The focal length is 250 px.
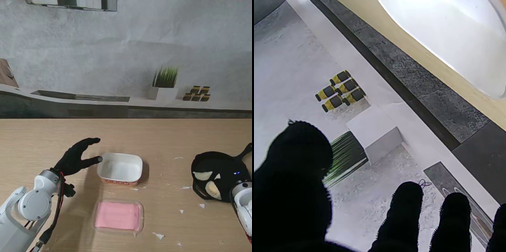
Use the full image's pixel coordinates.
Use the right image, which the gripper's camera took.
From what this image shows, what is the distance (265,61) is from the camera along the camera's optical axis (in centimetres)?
76.2

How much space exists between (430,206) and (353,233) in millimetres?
148

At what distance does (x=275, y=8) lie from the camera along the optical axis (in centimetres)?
89.9

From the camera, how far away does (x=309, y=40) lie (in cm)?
74.0

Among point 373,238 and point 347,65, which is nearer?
point 373,238

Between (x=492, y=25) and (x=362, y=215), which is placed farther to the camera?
(x=362, y=215)

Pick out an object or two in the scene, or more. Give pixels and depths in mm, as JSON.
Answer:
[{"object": "container", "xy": [452, 22], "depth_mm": 231}]

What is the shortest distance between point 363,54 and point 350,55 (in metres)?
0.034

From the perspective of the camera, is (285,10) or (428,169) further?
(285,10)

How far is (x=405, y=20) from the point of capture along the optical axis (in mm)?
256

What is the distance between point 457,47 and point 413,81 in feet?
1.050

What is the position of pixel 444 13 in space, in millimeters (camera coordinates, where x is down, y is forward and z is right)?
(-109, 234, 63)

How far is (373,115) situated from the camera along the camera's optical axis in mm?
535

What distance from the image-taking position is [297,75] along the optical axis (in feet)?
2.255

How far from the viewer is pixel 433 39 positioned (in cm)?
24.9

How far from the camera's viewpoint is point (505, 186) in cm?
38.8

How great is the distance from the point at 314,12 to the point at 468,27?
68.4 cm

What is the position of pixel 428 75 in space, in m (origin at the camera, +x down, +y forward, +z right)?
(-0.115, 0.548, 0.111)
